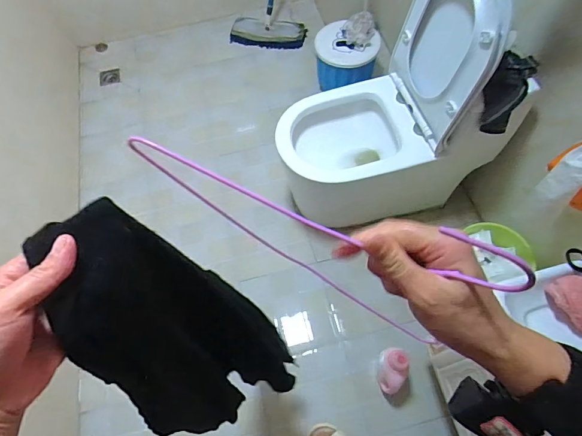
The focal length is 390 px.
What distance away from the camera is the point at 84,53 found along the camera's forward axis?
208.8 cm

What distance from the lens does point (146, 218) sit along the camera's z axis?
1.752m

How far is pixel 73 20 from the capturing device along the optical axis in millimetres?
1978

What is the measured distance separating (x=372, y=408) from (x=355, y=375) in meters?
0.116

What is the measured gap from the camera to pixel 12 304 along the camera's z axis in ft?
0.786

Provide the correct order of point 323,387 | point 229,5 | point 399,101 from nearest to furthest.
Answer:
1. point 399,101
2. point 323,387
3. point 229,5

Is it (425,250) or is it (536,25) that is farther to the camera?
(536,25)

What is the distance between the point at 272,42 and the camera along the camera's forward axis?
6.557ft

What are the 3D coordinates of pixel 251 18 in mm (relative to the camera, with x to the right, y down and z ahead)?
(-207, -1034, 2039)

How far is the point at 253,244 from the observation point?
1586 millimetres

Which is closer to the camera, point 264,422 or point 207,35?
point 264,422

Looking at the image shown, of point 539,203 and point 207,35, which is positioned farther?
point 207,35

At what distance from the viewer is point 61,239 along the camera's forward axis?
0.877 feet

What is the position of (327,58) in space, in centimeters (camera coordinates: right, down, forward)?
(15.5, -66.8, 164.9)

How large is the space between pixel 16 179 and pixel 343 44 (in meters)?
1.274

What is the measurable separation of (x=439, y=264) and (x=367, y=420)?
126.3cm

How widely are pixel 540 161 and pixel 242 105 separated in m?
1.312

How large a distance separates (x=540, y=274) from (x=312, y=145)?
2.770 feet

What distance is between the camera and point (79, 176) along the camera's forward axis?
177.0 centimetres

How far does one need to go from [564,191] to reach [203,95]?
1618 mm

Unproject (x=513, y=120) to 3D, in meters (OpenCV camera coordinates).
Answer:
(0.588, -0.257, 1.038)

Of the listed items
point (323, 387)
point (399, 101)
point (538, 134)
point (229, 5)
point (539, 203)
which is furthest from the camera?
point (229, 5)

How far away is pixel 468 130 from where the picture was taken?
1040 mm
